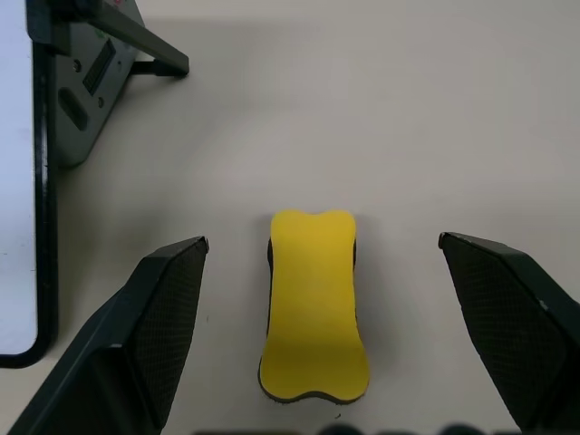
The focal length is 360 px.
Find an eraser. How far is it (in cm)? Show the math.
Pixel: (313, 303)
Endpoints: (314, 214), (314, 396)
Apparent size = 396 - 214 = 182 px
Real size ≈ 6.8 cm
Distance = focal length × real size / apparent size = 360 × 6.8 / 182 = 13.5 cm
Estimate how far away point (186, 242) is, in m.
0.094
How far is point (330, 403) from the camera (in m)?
0.123
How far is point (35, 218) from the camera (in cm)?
12.5
